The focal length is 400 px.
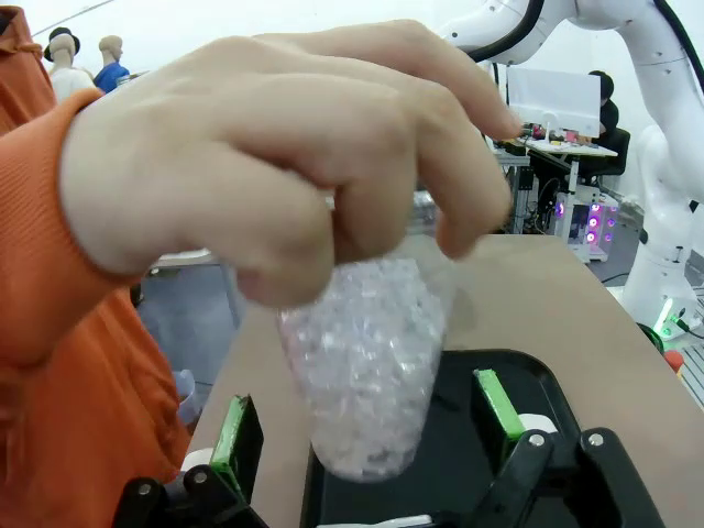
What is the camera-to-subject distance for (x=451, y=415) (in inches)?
15.51

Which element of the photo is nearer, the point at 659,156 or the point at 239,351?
the point at 239,351

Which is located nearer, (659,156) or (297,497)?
(297,497)

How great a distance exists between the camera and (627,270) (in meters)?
2.403

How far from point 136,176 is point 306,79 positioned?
1.75 inches

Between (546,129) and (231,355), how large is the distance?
2.340 meters

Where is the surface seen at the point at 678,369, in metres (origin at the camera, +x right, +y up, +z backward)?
(0.480, -0.126, -0.455)

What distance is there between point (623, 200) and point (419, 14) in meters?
2.676

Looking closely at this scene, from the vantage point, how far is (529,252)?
727 mm

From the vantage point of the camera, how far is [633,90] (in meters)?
2.606

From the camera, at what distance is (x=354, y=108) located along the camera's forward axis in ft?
0.260

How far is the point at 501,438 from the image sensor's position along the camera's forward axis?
0.105 meters

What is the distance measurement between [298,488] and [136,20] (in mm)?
4579

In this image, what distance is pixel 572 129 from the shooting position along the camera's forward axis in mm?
1984

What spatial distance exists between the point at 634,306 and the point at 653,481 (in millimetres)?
479

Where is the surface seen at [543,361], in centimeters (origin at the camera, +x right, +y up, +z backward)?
(23.2, -9.6, -46.0)

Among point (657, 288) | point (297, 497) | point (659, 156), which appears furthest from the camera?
point (657, 288)

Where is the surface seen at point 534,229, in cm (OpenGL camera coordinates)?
(125.8, 40.9, -268.1)

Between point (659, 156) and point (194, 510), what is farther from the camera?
point (659, 156)

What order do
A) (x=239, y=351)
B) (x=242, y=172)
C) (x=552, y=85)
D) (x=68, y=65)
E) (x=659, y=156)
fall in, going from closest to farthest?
(x=242, y=172) → (x=239, y=351) → (x=659, y=156) → (x=68, y=65) → (x=552, y=85)

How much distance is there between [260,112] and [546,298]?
59.8 centimetres

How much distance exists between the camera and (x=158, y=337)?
6.520 ft

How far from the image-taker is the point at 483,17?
47.3cm
